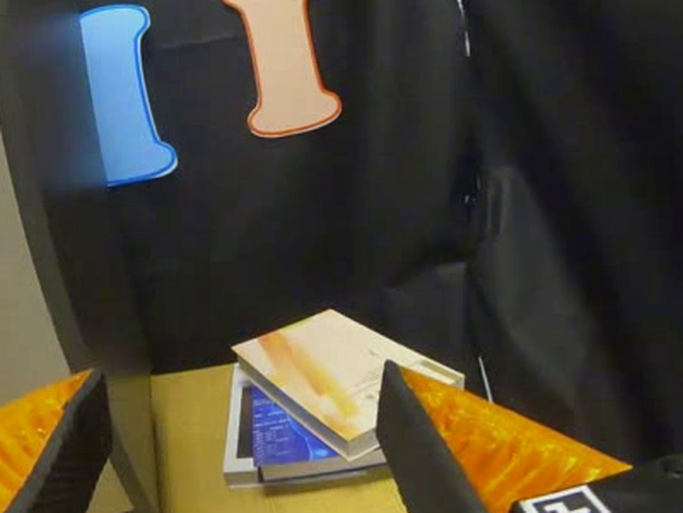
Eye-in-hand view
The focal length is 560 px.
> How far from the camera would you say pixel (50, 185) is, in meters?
0.301 meters.
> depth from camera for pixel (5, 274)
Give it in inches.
10.9 inches.
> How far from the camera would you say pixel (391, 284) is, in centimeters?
98.5 centimeters.
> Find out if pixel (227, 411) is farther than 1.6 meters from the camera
Nope.
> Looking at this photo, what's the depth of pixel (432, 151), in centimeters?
90.2 centimeters.
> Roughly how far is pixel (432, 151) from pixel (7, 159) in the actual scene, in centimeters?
74.6 centimeters.
